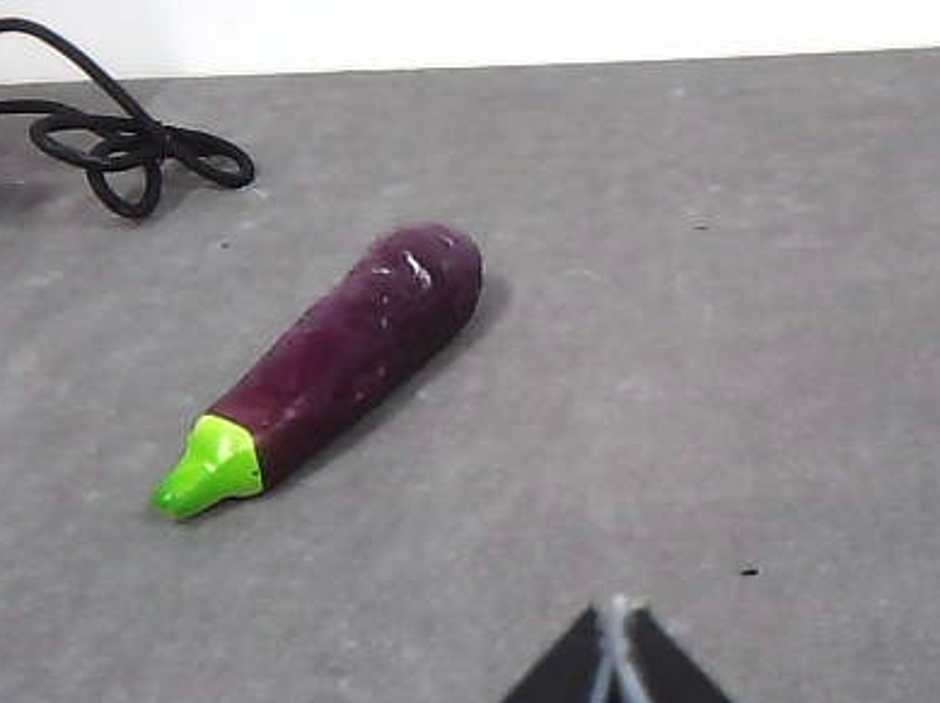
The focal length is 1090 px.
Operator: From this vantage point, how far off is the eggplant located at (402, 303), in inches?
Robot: 15.3 in
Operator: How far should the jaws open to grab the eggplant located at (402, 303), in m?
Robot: 0.037 m
